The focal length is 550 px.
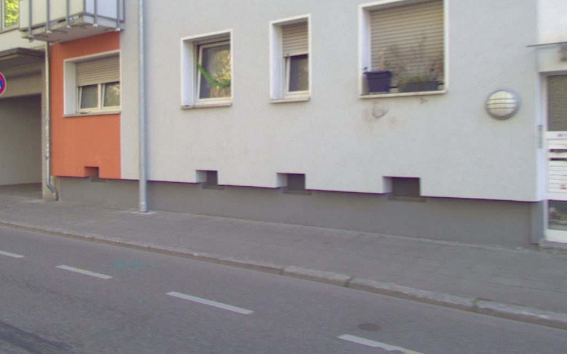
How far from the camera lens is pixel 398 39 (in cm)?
840

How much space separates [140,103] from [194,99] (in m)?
1.13

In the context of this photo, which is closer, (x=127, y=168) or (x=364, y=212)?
(x=364, y=212)

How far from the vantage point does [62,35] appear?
1164cm

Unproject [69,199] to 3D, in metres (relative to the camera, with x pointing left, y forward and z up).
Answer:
(5.28, 12.96, -0.56)

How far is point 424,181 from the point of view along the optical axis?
7980 millimetres

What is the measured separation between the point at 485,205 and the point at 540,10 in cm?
249

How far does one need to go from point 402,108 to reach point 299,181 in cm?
223

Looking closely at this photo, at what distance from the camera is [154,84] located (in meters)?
10.9

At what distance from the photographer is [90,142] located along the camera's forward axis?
12.1m

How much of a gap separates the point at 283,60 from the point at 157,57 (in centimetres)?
287

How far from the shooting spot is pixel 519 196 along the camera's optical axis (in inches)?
291

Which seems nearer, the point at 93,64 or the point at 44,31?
the point at 44,31

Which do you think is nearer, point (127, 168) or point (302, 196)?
point (302, 196)

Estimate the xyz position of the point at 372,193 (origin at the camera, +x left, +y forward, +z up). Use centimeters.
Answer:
(-130, 851, -22)

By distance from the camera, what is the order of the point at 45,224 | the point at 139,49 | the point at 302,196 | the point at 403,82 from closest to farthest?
the point at 403,82, the point at 302,196, the point at 45,224, the point at 139,49

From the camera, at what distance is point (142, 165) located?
10838mm

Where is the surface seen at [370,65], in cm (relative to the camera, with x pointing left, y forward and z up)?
(-132, 860, 168)

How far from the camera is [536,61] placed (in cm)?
718

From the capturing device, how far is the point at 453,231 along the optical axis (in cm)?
796

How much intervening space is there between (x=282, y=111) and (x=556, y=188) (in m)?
4.04

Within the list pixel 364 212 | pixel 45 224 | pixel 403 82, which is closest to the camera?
pixel 403 82

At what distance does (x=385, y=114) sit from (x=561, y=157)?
2.25m
